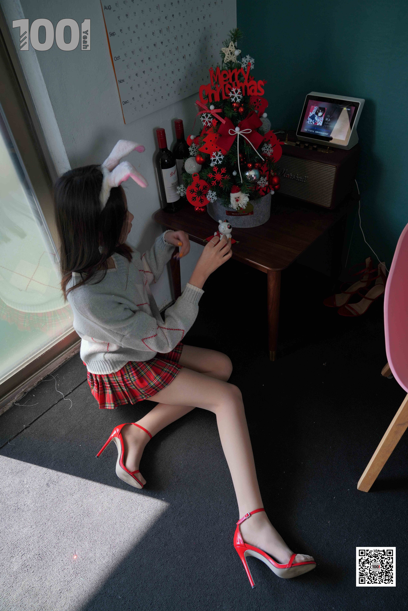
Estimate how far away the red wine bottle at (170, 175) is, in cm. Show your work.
Edges: (161, 128), (172, 212)
Physical size ≈ 31.6 cm
Apparent size = √((172 − 161)² + (212 − 128)²) = 85 px
Focal length ≈ 410 px
Depth = focal length × physical size / apparent size = 410 × 31.6 / 85 = 152.4 cm
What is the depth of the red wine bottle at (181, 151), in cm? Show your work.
Edges: (180, 119), (180, 184)
Physical size ≈ 25.0 cm
Apparent size = 184 − 119 = 65 px
Depth = focal length × physical size / apparent size = 410 × 25.0 / 65 = 157.7 cm
